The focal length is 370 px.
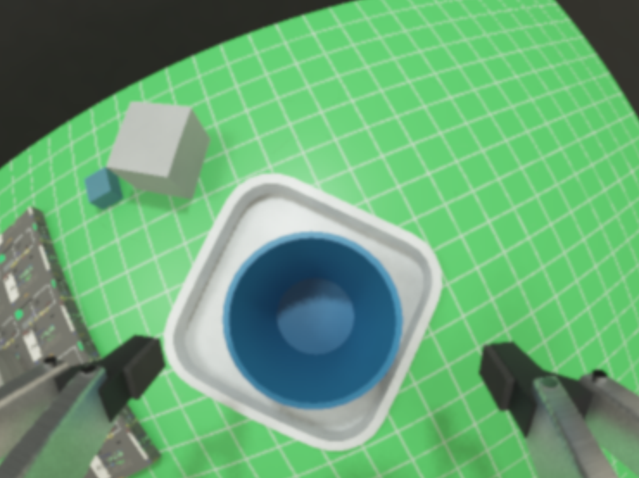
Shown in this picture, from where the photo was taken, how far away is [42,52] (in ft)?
1.37

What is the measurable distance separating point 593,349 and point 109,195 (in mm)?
388

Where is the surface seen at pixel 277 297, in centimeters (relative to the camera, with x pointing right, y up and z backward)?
(-2.6, -3.6, -22.2)

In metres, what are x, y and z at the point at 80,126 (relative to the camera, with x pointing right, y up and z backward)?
(-0.210, 0.094, -0.265)

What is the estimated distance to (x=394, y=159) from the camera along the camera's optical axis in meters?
0.26

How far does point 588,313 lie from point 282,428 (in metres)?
0.24

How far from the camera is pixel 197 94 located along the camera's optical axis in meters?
0.27

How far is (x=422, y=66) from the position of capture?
272 mm

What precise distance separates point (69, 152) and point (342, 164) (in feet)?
0.76

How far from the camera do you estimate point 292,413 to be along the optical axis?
22.2 cm

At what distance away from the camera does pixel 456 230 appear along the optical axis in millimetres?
246

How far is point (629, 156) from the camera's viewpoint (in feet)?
0.85

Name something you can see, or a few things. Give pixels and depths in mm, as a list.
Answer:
- book (37, 325): 218 mm
- block (159, 149): 208 mm
- cup (311, 320): 229 mm
- tray (225, 251): 242 mm

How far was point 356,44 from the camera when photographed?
10.85 inches

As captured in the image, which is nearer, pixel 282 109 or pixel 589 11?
pixel 282 109

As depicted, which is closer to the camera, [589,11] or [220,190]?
[220,190]

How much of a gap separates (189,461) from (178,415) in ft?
0.12
